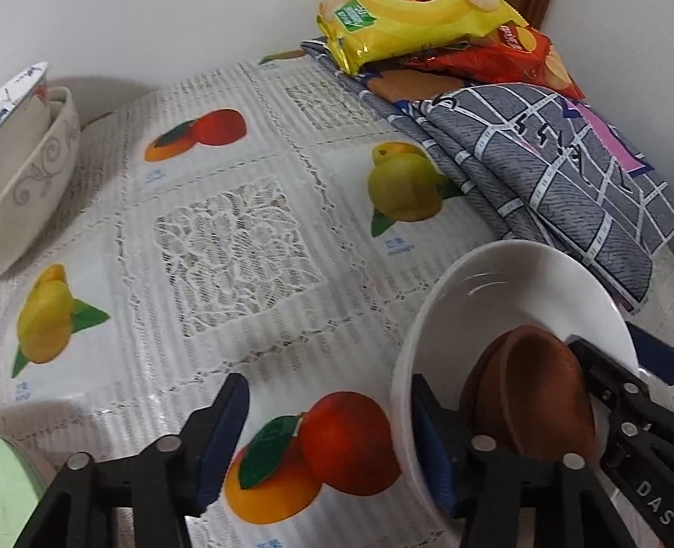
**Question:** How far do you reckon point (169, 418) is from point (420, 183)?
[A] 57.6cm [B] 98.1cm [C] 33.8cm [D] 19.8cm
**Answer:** D

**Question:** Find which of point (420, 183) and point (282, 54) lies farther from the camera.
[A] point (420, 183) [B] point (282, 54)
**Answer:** B

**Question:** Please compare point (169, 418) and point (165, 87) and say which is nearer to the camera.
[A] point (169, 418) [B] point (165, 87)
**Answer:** A

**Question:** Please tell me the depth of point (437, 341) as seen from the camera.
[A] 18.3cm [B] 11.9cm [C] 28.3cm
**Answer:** B

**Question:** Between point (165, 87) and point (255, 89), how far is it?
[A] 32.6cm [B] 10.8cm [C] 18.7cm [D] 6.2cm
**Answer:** B

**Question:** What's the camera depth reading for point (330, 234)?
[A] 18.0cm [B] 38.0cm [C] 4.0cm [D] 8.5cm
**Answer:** A

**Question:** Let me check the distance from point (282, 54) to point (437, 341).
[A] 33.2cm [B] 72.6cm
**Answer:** A

